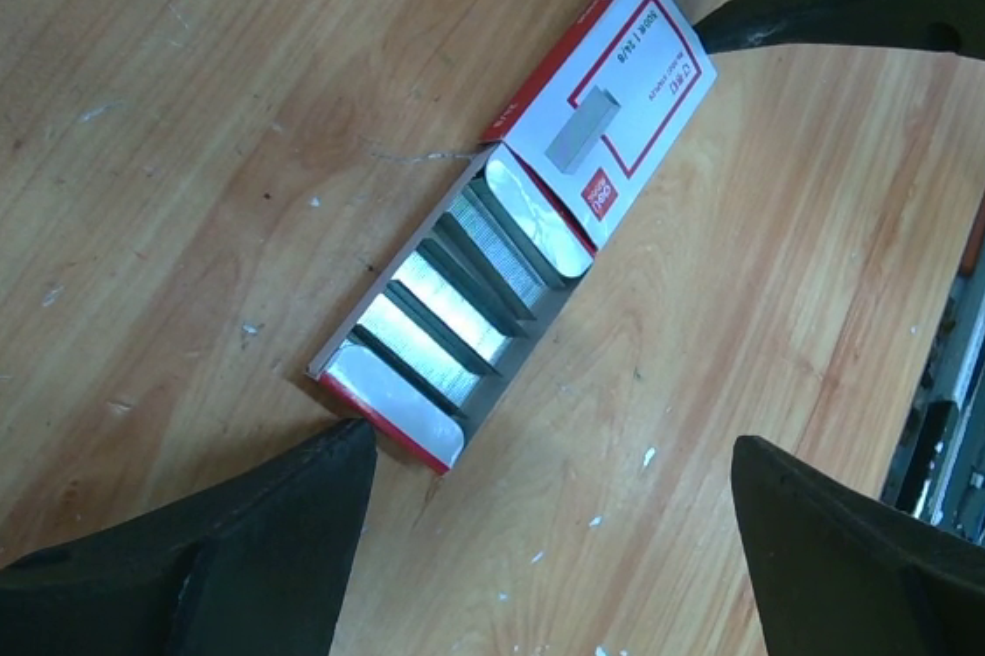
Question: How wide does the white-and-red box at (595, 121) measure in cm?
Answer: 4.0 cm

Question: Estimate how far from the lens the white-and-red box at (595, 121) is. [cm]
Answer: 17.0 cm

